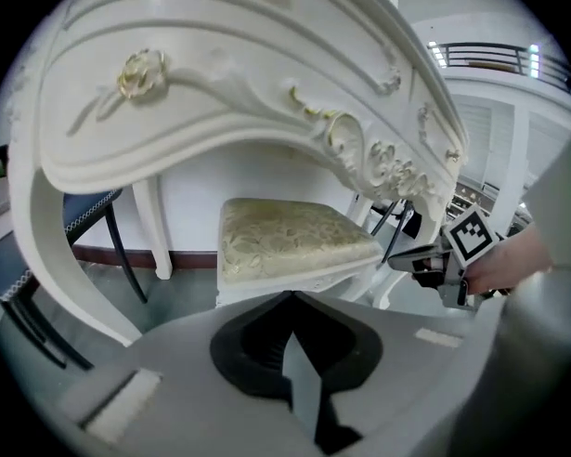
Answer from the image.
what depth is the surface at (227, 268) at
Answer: ~6.4 in.
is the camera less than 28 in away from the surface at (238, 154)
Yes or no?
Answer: Yes.
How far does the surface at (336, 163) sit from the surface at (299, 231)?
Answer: ~5.6 in.
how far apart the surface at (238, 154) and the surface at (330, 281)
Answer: ~17.9 in.
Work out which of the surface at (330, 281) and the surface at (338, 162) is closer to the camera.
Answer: The surface at (338, 162).
